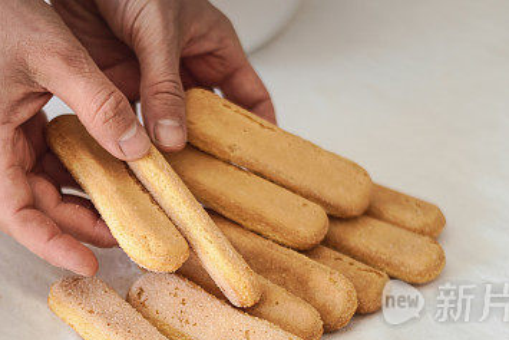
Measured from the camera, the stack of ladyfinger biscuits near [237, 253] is 0.692 meters away.
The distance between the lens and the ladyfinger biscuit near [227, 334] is 0.678 meters.
